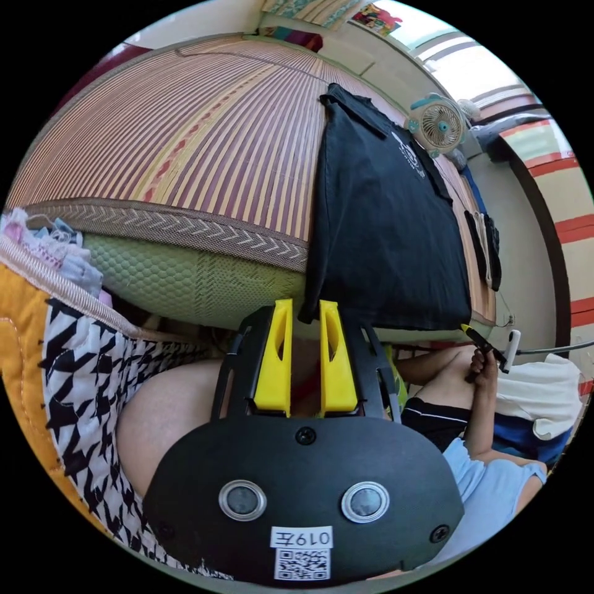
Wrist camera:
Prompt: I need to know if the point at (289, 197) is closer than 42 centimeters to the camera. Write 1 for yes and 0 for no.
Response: 1

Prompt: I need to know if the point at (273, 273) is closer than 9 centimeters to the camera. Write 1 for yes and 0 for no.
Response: 0

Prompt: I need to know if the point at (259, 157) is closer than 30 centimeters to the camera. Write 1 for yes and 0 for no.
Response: 1

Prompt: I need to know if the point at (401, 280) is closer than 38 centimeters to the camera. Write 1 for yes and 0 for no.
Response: 1

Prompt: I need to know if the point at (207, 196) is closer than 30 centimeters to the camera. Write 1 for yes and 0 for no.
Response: 1

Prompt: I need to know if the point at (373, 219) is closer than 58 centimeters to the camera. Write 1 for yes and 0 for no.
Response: 1

